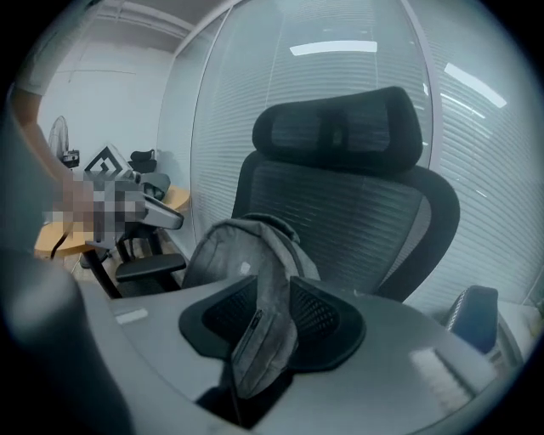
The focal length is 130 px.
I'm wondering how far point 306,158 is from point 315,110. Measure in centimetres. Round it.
12
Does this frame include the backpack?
yes
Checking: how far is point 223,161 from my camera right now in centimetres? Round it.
55
